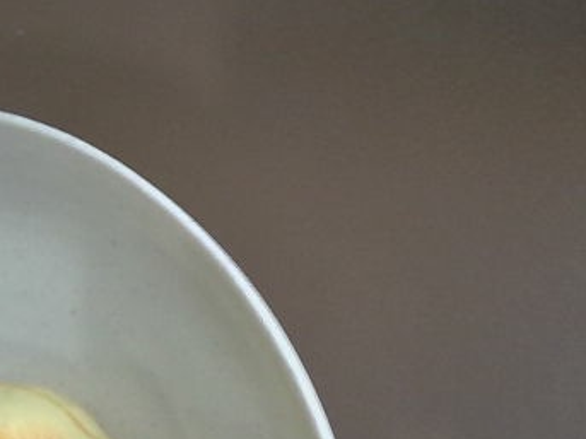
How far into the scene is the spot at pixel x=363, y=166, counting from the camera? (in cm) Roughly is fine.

19 centimetres

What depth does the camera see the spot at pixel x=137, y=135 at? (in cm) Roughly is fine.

20 centimetres

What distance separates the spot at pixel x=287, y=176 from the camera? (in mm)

194 millimetres

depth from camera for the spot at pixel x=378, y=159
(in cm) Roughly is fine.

19 centimetres

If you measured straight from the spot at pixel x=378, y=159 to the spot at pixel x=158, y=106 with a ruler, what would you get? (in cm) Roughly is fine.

6 centimetres

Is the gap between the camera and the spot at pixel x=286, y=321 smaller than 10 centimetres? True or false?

False

